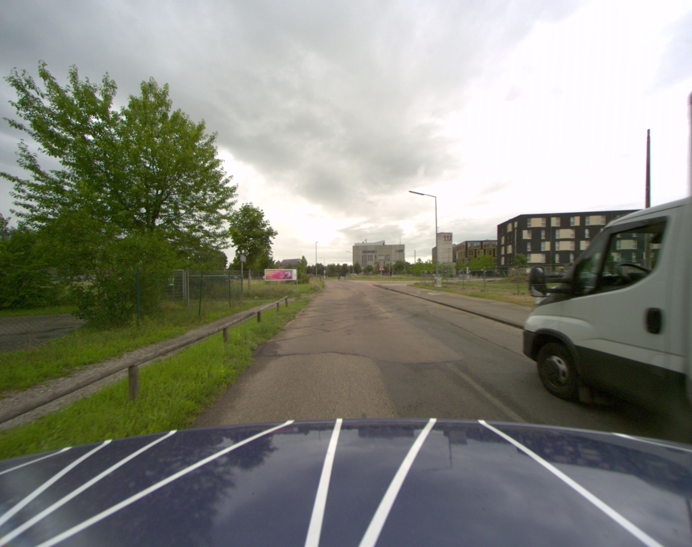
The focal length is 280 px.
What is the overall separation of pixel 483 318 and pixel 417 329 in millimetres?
3480

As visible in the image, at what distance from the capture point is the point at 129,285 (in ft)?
26.1

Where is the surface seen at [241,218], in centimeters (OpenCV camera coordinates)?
(-785, -408, 2078)

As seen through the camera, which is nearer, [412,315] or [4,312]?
[412,315]

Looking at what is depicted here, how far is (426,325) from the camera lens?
9156mm

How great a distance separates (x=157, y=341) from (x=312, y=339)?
3.96m

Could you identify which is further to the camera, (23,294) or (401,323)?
(23,294)

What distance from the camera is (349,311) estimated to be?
12524mm

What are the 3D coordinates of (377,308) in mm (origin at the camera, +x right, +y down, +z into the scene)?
(1573, 1723, 13409)

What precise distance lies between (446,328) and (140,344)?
835 centimetres

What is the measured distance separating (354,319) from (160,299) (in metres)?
6.61

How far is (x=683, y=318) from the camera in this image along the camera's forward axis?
2128 mm

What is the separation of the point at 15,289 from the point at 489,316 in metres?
21.1

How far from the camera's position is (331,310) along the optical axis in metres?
13.5

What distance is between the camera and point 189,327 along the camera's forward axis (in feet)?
28.0

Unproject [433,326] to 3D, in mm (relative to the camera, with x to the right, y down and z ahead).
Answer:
(2853, 1716, 8977)

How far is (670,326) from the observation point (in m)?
2.25

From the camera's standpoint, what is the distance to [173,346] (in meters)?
6.96

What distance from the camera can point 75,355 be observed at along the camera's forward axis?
17.0 ft

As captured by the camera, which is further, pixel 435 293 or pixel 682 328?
pixel 435 293

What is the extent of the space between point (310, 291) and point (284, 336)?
17145mm

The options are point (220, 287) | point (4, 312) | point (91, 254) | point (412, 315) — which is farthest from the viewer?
point (220, 287)

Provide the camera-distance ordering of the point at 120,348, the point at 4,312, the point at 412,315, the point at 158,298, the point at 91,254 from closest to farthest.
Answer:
the point at 120,348 → the point at 91,254 → the point at 158,298 → the point at 412,315 → the point at 4,312
